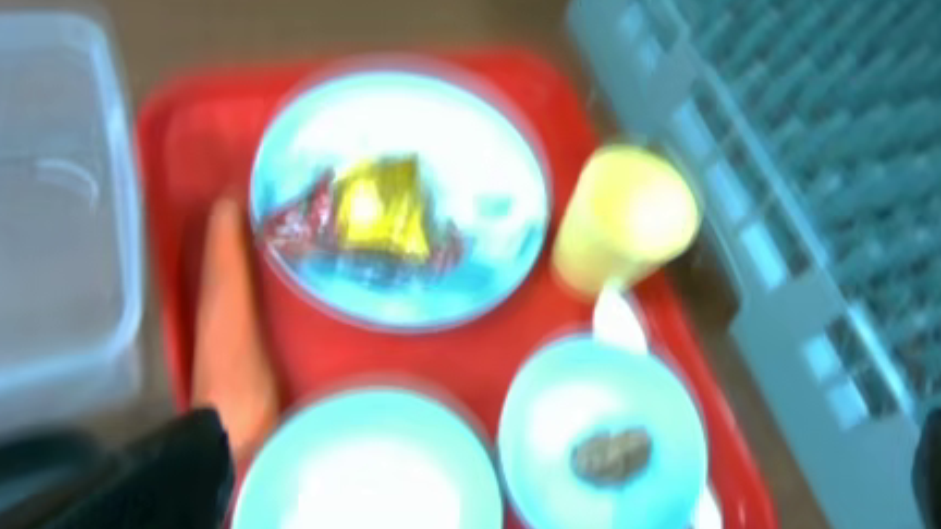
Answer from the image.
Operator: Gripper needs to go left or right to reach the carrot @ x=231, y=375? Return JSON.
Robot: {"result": "left"}
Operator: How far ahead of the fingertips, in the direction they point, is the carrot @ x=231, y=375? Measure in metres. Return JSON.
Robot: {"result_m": 0.194}
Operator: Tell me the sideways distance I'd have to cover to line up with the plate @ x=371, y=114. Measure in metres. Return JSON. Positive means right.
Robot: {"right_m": -0.139}
